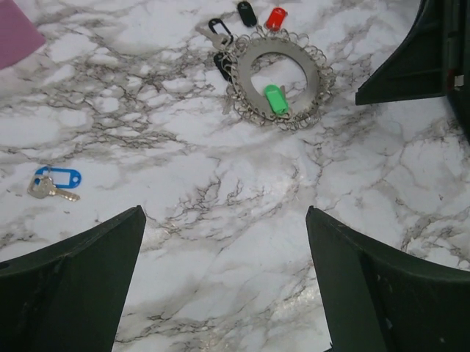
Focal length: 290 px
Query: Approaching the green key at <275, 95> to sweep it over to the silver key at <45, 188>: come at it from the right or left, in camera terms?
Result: right
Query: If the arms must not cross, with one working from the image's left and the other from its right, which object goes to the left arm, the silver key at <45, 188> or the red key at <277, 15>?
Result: the silver key
